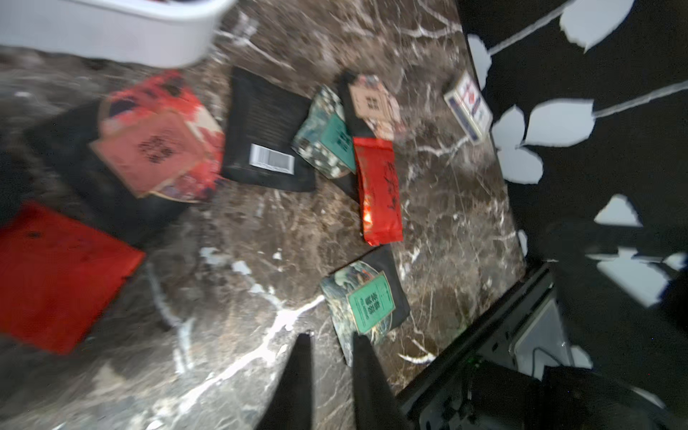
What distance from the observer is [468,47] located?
0.431m

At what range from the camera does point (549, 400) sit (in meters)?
0.193

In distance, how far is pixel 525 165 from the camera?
458 millimetres

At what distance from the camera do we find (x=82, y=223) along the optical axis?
13.3 cm

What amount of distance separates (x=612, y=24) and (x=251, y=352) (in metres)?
0.596

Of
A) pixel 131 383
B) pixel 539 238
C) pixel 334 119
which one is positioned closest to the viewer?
pixel 131 383

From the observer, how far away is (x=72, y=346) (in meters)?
0.122

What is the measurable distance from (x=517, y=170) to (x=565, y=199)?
8.8 cm

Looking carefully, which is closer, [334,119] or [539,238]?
[334,119]

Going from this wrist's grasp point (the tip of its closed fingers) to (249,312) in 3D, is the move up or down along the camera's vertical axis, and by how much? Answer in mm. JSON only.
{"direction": "down", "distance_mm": 20}

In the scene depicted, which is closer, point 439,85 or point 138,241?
point 138,241

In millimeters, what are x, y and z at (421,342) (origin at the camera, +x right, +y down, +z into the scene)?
(91, 136, 262)

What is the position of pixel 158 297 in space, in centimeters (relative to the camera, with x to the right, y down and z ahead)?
(-11.1, 5.2, 15.0)

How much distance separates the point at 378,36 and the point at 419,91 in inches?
3.31

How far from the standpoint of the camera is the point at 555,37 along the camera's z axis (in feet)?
1.285

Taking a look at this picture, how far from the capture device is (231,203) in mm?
180

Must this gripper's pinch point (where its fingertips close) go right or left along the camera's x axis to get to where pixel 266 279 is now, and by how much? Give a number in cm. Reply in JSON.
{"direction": "left", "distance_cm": 5.5}

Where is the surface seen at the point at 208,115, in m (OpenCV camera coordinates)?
(-0.095, -0.064, 0.177)

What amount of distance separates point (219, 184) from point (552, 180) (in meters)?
0.538

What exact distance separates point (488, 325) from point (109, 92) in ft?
1.469

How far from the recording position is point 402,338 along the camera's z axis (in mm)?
248

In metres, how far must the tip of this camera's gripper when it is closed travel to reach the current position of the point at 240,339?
0.108

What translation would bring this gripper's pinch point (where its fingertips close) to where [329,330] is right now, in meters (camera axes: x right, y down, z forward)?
(-0.007, 0.047, 0.112)

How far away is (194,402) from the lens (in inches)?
5.98

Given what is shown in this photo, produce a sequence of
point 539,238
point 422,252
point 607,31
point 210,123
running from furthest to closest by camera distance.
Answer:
1. point 539,238
2. point 607,31
3. point 422,252
4. point 210,123

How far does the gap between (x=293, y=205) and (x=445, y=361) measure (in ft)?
0.771

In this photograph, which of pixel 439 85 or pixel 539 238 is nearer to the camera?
pixel 439 85
